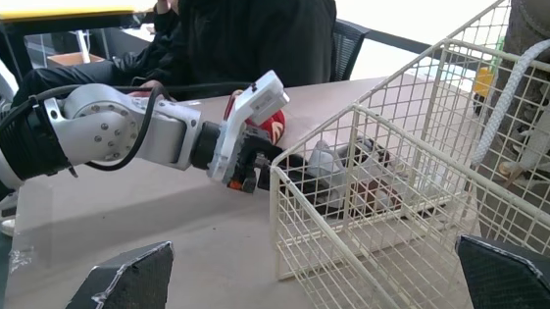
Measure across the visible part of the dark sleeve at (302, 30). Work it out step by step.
Real span ≈ 16.6 cm
Endpoints: (254, 30), (332, 30)
Apparent span = 332 - 254 = 78 px
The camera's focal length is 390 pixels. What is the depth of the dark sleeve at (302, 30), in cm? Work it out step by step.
Depth = focal length · real span / apparent span = 390 · 16.6 / 78 = 83.0 cm
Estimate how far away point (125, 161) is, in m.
0.348
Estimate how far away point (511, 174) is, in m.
0.240
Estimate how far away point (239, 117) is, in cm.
35.0
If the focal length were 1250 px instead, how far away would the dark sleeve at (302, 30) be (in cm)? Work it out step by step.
Depth = focal length · real span / apparent span = 1250 · 16.6 / 78 = 266.0 cm
